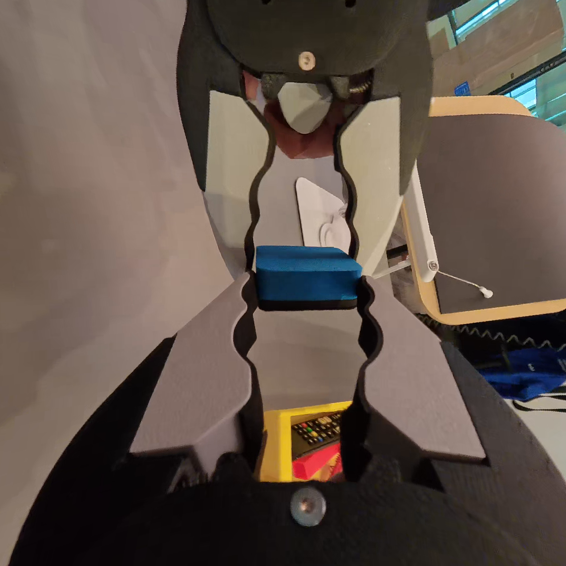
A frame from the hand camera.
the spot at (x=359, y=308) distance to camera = 0.13 meters.
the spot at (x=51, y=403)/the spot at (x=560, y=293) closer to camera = The spot at (x=51, y=403).
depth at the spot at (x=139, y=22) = 0.35 meters.
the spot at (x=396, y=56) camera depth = 0.12 meters.
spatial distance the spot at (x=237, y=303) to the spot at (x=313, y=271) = 0.04 meters.
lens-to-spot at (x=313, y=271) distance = 0.13 meters.
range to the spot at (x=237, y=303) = 0.11 meters.
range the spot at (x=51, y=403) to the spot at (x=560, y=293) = 0.57 meters.
